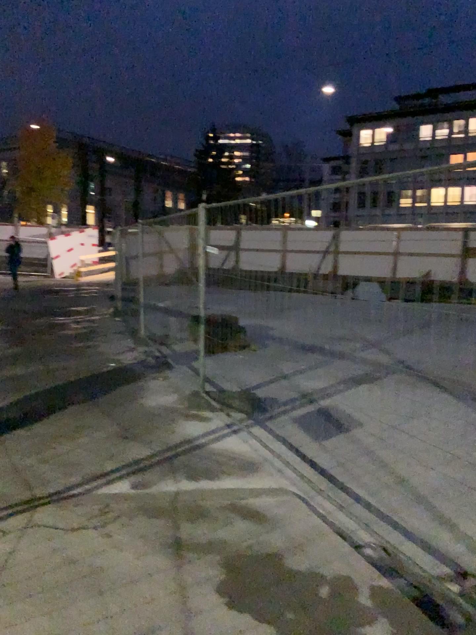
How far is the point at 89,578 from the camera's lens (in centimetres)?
241

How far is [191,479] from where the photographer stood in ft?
11.7

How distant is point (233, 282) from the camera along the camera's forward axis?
4.43m

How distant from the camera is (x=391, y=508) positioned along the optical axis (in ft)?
10.5

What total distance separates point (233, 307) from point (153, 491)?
1.63 m

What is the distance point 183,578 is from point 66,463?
5.54 feet

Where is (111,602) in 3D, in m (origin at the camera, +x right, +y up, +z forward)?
(-0.53, -1.24, 2.24)

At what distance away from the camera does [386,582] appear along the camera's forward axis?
8.03 feet

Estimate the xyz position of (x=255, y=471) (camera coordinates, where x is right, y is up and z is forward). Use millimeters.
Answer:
(129, -1129, 3703)

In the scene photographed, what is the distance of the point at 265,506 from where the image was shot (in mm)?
3191

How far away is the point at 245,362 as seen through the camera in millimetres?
4164

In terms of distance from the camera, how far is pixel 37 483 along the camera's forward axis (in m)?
3.47

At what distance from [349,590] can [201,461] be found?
171cm

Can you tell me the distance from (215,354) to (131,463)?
1303mm

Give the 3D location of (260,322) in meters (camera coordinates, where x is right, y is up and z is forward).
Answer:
(0.17, -0.09, 3.92)

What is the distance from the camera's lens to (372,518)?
3.05 m

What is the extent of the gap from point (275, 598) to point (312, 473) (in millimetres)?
1424
